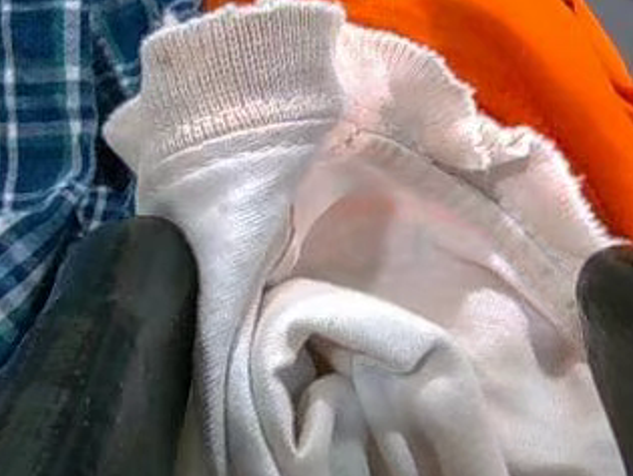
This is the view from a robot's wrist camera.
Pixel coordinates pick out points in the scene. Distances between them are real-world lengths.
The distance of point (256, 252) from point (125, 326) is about 2.3 cm.
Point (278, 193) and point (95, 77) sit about 7.0 cm from each other.
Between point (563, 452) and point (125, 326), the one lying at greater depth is point (563, 452).
